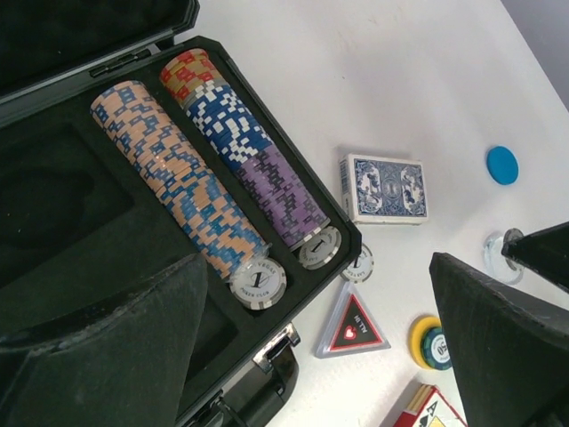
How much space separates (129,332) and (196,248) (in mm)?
171

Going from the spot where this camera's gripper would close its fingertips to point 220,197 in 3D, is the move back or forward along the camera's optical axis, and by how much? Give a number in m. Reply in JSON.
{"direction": "forward", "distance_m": 0.111}

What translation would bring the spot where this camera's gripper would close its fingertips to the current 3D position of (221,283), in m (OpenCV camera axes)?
(-0.055, 0.028, 0.112)

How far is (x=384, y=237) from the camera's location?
0.37 meters

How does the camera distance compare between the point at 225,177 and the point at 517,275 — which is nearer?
the point at 225,177

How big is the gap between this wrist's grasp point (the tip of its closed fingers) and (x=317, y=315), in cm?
19.8

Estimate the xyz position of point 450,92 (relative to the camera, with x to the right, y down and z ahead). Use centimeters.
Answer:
(20.5, -15.0, 45.2)

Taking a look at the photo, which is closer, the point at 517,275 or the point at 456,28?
the point at 517,275

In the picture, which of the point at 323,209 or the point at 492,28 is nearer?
the point at 323,209

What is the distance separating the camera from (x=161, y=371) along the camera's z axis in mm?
109

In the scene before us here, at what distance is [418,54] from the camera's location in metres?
0.45

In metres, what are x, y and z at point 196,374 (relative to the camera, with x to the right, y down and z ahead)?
(-0.054, 0.101, 0.245)

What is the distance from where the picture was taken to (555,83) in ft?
1.90

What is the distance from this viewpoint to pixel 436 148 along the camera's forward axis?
42.4 centimetres

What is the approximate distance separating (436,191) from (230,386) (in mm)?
286

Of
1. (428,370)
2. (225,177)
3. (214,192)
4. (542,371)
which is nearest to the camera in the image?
(542,371)

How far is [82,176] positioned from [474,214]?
15.22 inches

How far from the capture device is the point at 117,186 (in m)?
0.26

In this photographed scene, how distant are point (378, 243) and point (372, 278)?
36 mm

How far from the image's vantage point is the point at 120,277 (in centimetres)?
24.6

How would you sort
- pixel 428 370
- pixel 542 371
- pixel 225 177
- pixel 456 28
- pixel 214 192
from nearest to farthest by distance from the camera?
pixel 542 371 < pixel 214 192 < pixel 225 177 < pixel 428 370 < pixel 456 28

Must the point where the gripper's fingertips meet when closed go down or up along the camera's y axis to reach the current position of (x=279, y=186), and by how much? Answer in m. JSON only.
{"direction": "up", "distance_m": 0.038}

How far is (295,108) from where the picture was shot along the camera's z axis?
37.2 cm

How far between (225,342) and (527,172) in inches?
17.36

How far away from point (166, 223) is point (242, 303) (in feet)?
0.24

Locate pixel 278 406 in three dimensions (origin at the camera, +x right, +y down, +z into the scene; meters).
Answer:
(-0.004, 0.146, 0.291)

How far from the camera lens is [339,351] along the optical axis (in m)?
0.32
